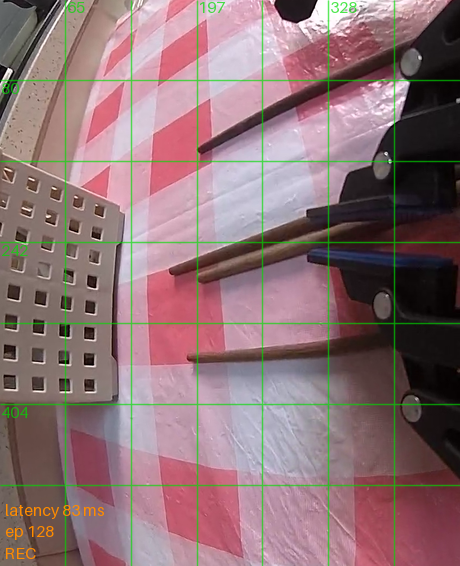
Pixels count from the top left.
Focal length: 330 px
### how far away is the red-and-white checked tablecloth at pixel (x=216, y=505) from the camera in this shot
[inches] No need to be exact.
approximately 6 in

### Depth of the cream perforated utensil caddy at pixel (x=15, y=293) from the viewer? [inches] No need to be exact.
approximately 6 in

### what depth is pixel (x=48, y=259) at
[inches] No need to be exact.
approximately 7 in

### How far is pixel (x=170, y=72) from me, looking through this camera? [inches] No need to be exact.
approximately 10 in

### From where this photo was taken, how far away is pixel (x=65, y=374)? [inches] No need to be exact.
approximately 7 in

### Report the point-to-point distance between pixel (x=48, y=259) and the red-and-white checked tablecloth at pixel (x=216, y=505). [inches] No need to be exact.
approximately 7 in

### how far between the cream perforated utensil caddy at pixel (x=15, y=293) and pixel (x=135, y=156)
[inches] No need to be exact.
approximately 6 in

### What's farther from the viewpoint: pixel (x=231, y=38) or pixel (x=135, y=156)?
pixel (x=135, y=156)

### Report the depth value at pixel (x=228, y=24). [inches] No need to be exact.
approximately 8 in

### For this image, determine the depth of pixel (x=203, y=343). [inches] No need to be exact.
approximately 7 in

